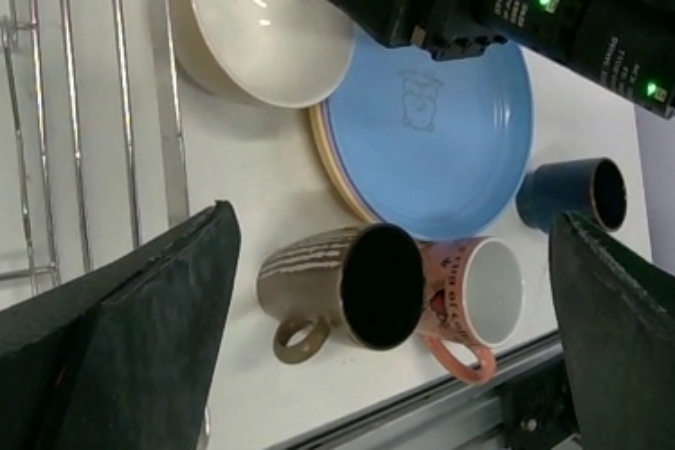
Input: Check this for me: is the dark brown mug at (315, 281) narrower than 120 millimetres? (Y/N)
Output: Y
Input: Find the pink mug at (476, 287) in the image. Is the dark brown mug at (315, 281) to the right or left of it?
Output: left
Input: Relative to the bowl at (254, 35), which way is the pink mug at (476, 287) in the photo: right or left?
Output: right
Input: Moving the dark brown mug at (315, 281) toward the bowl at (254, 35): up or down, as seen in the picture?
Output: up
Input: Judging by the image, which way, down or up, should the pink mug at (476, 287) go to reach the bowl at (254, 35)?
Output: up
